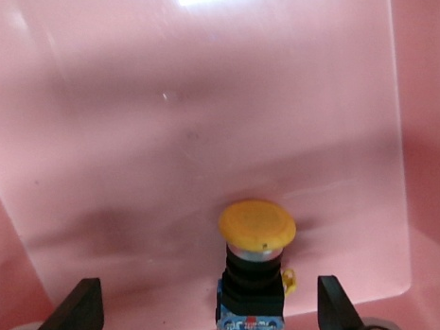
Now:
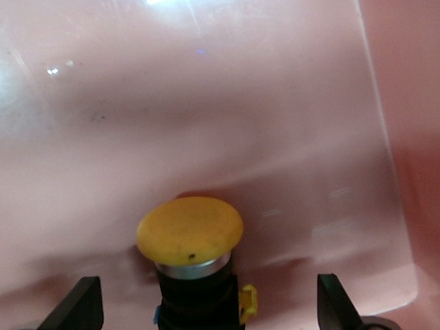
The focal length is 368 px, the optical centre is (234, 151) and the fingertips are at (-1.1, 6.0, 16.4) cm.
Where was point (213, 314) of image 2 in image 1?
[266, 288]
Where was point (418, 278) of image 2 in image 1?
[413, 274]
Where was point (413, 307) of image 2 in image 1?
[406, 298]
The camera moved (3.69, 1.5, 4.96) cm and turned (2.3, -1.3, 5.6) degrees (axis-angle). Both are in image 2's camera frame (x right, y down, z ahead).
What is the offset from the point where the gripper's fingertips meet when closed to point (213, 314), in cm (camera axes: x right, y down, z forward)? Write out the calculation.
Match in image 1: (266, 288)
Lens distortion: small
Without the rotation = (266, 288) rotated by (-2.3, 1.3, -5.6) degrees = (289, 301)
Shift in x = 289 - 213 = 76 px
Pixels from centre = 289 - 234 = 55 px
Depth = (focal length * move right - pixels from centre * move ahead) / shift = (368 * 3.69 - 55 * 4.96) / 76 = (1357.92 - 272.8) / 76 = 1085.12 / 76 = 14.3 cm
Right of the camera = (x - centre x) * depth / focal length = (213 - 234) * 14.3 / 368 = -0.8 cm
Down from the camera = (y - centre y) * depth / focal length = (314 - 151) * 14.3 / 368 = 6.3 cm
Offset = (right, down, depth) - fingertips = (-0.8, 6.3, 14.3) - (-1.1, 6.0, 16.4) = (0.3, 0.3, -2.1) cm
Between the fingers? yes
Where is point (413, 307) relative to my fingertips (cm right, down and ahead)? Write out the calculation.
Match in image 1: (406, 298)
Lens distortion: small
Without the rotation = (406, 298) rotated by (-2.3, 1.3, -5.6) degrees = (434, 299)
Shift in x = 434 - 413 = 21 px
Pixels from centre = 434 - 234 = 200 px
Depth = (focal length * move right - pixels from centre * move ahead) / shift = (368 * 3.69 - 200 * 4.96) / 21 = (1357.92 - 992) / 21 = 365.92 / 21 = 17.4 cm
Right of the camera = (x - centre x) * depth / focal length = (413 - 234) * 17.4 / 368 = 8.5 cm
Down from the camera = (y - centre y) * depth / focal length = (307 - 151) * 17.4 / 368 = 7.4 cm
Offset = (right, down, depth) - fingertips = (8.5, 7.4, 17.4) - (-1.1, 6.0, 16.4) = (9.6, 1.4, 1.0) cm
Between the fingers? no
